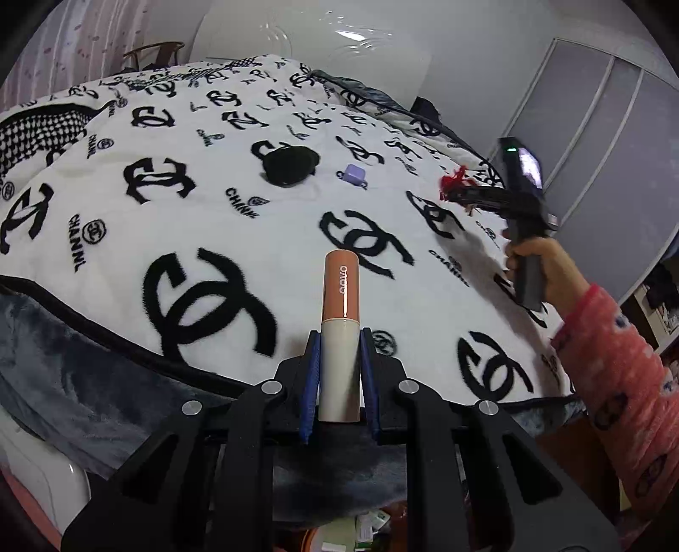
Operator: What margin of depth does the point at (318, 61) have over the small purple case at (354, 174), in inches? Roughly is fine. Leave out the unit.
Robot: 40
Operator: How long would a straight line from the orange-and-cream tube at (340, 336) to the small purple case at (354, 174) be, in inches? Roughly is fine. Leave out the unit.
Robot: 12
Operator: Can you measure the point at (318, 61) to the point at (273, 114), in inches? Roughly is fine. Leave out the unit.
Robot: 57
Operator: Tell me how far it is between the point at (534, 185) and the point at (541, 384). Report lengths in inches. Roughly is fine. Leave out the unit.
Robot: 10
